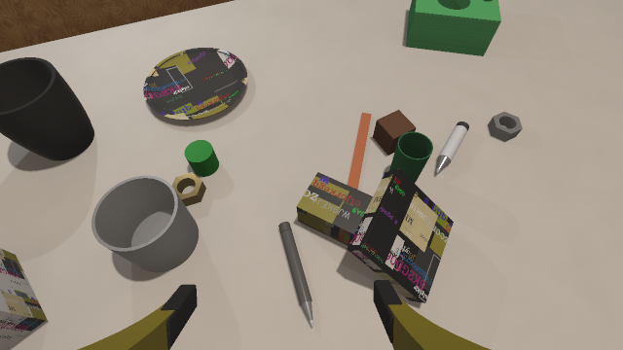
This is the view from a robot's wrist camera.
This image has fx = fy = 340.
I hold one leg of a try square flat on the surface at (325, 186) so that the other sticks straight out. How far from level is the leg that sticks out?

90 deg

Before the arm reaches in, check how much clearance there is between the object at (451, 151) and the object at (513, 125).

3.0 centimetres

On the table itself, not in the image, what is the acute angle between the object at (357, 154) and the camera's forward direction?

14 deg

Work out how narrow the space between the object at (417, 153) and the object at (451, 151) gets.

2.0 centimetres

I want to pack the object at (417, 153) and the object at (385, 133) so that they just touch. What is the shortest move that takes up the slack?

1.3 centimetres

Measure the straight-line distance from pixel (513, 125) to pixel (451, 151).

10.1 centimetres

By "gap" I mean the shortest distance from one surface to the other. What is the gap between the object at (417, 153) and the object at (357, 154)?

3.3 centimetres

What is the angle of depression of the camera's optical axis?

58 deg

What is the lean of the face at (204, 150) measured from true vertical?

90 deg

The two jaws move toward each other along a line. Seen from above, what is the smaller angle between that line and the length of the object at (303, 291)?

75 deg

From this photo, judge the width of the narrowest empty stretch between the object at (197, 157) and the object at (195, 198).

0.6 centimetres

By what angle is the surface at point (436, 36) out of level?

90 deg

